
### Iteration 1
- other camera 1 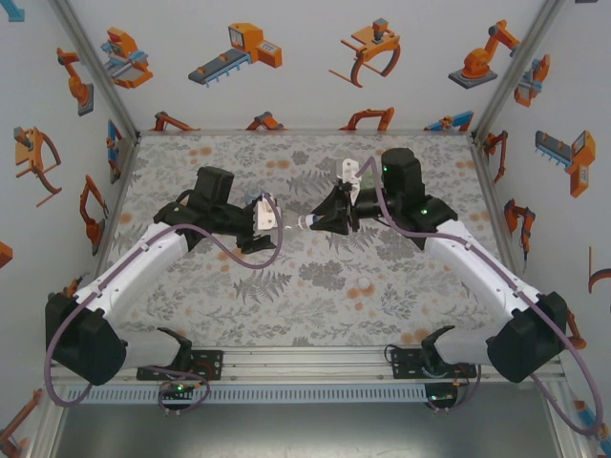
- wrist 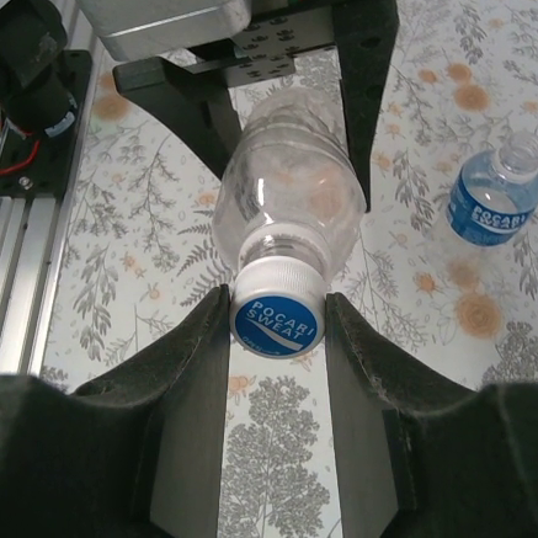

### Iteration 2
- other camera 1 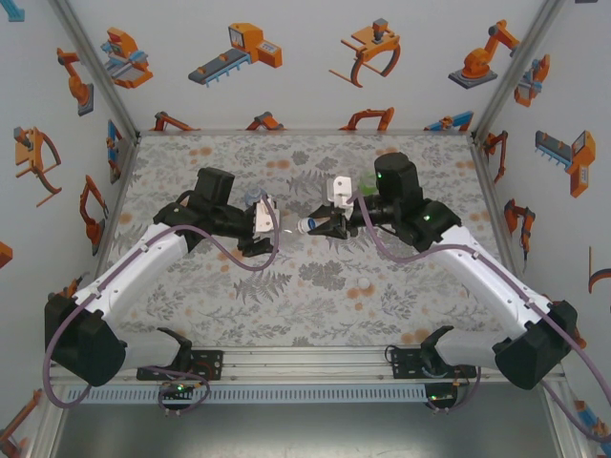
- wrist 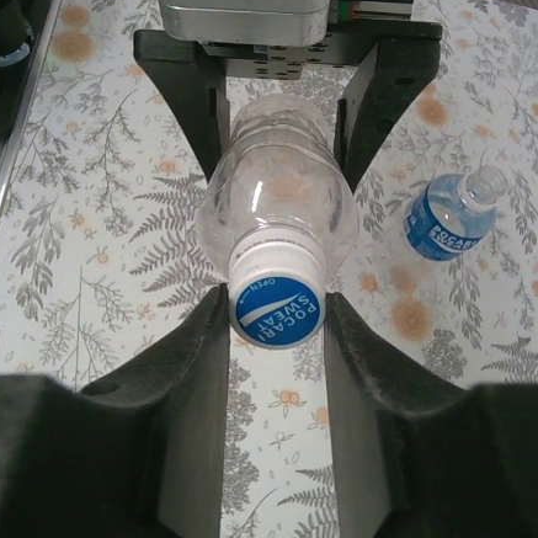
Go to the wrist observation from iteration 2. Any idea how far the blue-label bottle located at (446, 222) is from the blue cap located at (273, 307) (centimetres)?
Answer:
27.2
